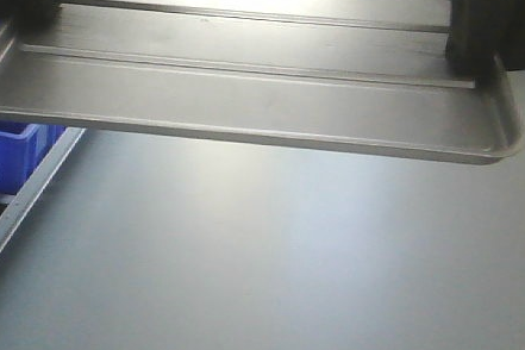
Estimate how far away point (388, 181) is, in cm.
190.8
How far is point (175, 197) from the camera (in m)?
1.869
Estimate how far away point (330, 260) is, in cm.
156.1
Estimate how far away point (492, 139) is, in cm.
24.4
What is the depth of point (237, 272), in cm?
151.3
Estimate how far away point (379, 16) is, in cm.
31.5
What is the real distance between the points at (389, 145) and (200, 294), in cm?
126.8
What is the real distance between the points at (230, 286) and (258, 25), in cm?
124.0
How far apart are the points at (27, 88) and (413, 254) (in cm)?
145.7
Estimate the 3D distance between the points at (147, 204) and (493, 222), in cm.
101.6
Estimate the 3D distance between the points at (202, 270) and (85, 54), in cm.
129.5
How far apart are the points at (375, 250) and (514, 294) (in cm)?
34.3
